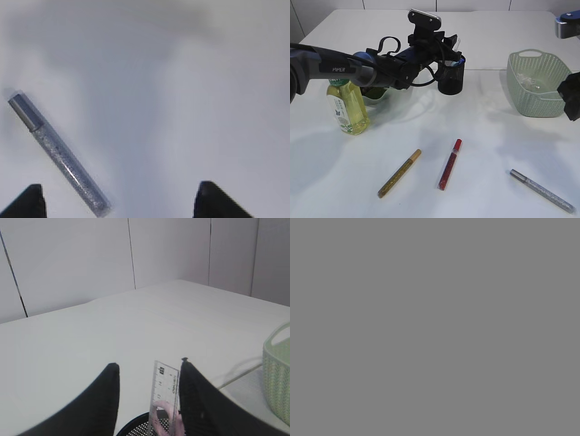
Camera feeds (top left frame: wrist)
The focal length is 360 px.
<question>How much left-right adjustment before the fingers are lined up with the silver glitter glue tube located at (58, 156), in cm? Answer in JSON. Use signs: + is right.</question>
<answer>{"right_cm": -4.8}</answer>
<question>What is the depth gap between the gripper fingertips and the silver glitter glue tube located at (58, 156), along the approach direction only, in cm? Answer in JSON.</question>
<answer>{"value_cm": 16.5}</answer>
